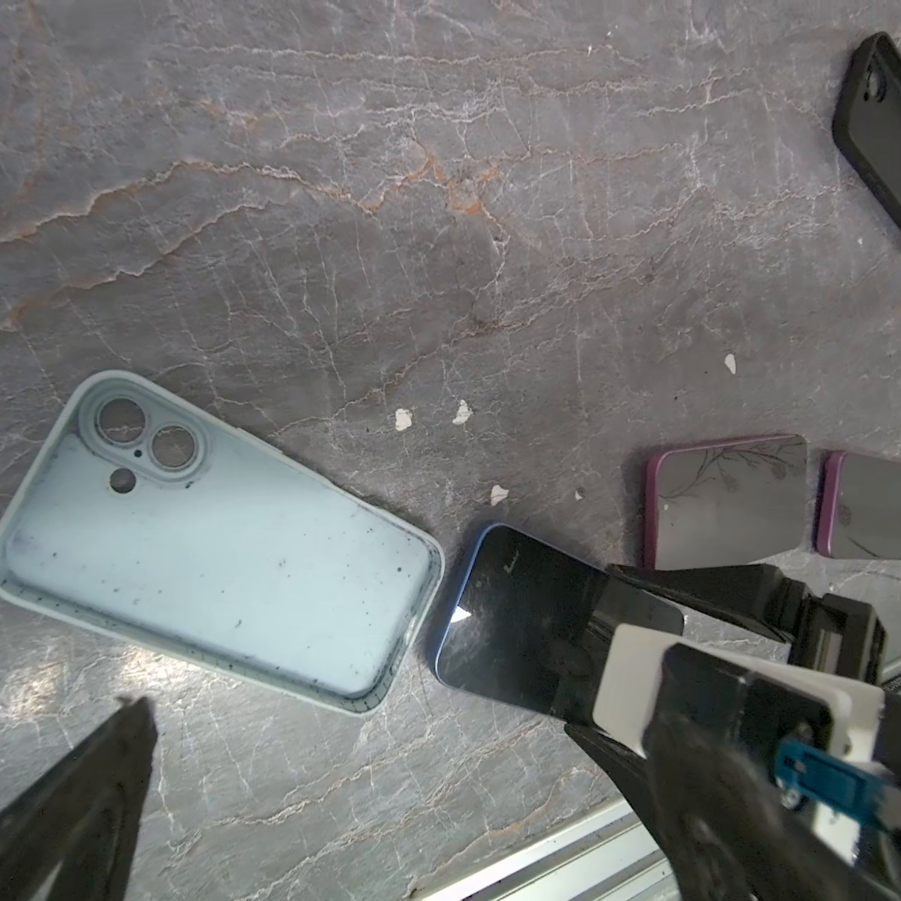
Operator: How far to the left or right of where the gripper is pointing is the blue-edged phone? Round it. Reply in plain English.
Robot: My estimate is 7 centimetres right.
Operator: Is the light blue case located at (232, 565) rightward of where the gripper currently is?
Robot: No.
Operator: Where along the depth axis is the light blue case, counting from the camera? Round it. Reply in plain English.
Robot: Roughly 19 centimetres.
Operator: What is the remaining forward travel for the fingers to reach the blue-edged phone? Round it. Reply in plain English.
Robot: 12 centimetres forward.
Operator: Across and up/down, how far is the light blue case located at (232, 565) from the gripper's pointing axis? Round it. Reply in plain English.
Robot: It's 6 centimetres left and 3 centimetres down.
